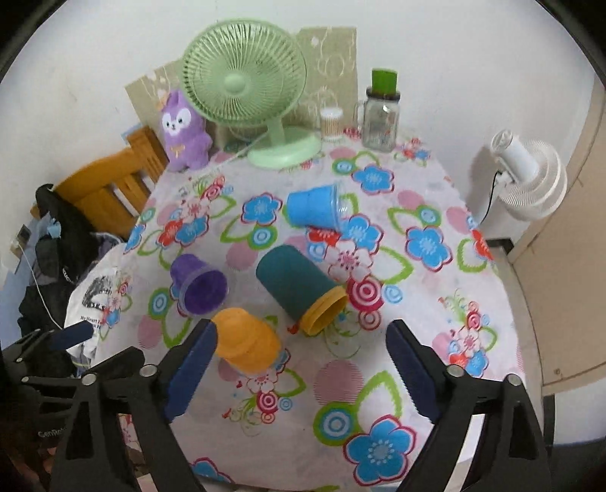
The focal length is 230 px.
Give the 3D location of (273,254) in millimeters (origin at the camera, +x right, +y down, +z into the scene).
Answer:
(-34, -6, 290)

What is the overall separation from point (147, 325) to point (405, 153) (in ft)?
2.052

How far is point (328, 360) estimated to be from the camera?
0.852 feet

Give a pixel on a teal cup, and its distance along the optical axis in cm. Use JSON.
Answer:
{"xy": [299, 290], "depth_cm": 25.6}

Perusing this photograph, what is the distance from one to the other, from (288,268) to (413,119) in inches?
22.67

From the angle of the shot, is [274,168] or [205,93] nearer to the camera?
[205,93]

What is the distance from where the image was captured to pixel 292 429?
0.218 metres

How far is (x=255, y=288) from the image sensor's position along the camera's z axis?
0.325m

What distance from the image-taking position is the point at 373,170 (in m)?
0.435

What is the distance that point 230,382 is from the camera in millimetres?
256

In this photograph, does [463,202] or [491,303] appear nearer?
[491,303]

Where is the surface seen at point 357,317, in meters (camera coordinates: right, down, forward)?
(0.072, 0.075, 0.284)

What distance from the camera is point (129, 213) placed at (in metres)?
0.746

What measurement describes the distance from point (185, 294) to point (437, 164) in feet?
1.799

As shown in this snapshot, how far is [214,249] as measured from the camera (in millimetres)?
374

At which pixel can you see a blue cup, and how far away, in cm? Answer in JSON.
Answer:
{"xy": [314, 208], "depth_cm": 32.2}

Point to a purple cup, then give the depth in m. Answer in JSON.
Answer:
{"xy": [199, 285], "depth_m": 0.283}

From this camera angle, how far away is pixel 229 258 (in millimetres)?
359

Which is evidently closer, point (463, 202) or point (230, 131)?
point (463, 202)

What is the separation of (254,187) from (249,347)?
1.096 ft
